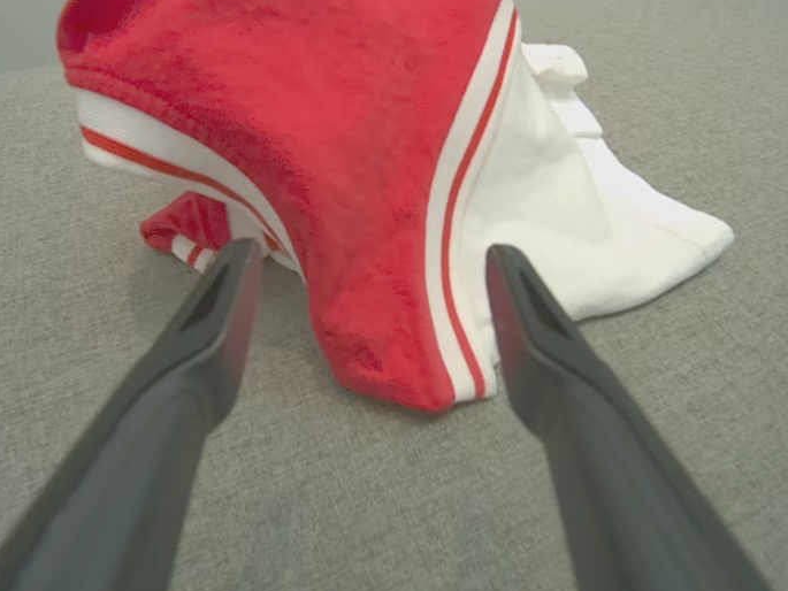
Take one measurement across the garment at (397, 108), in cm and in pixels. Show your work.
Real size ≈ 14.7 cm
Endpoints: (182, 258), (519, 24)
Size in the image = sqrt((519 - 182)^2 + (258 - 24)^2) = 410 px
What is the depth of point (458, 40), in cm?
17.9
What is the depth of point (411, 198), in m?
0.163
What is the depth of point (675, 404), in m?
0.171
